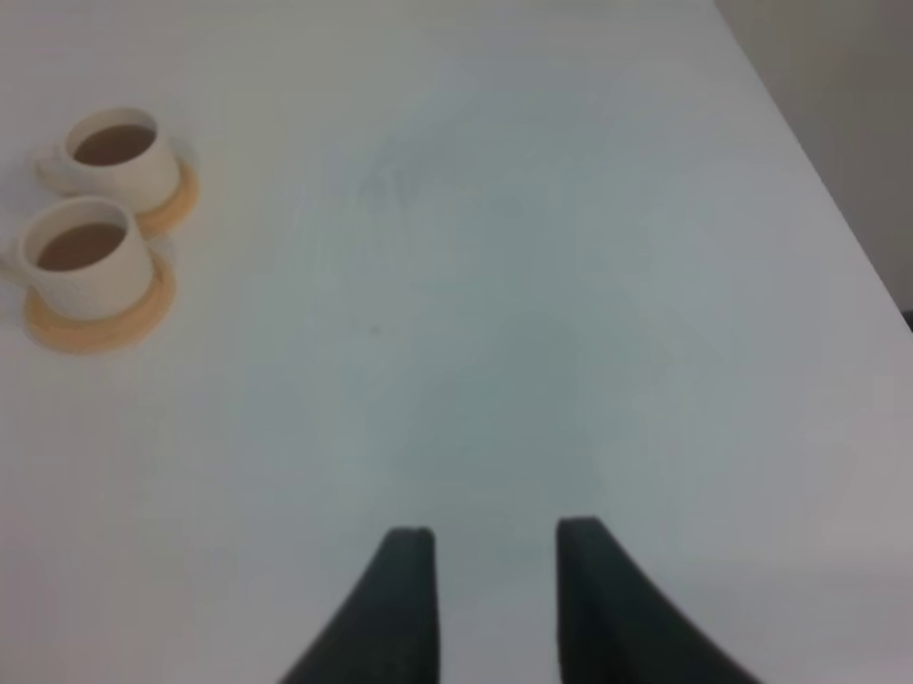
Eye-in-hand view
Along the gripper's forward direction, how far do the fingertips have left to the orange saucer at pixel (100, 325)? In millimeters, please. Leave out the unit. 322
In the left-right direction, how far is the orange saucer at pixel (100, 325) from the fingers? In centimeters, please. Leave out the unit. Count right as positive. -17.6
